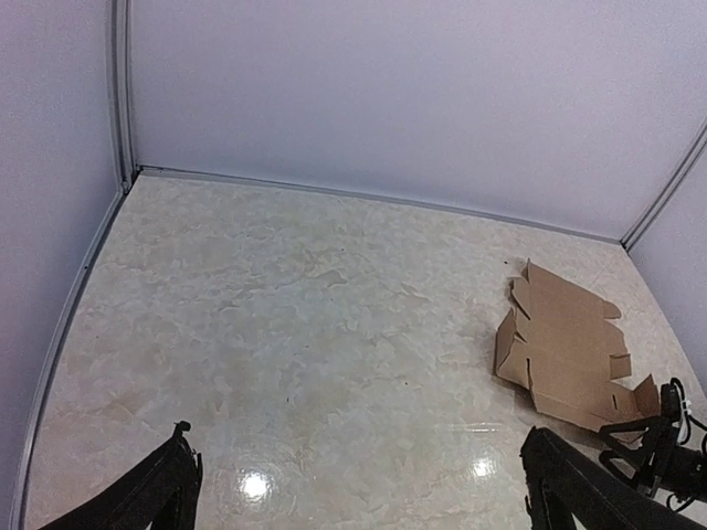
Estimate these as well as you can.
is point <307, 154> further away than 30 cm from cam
yes
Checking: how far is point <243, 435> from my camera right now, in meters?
0.36 m
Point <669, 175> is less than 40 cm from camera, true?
no
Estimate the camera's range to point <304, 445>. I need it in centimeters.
37 cm
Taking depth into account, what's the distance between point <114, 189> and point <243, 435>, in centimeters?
47 cm
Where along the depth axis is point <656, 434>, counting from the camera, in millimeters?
333 mm
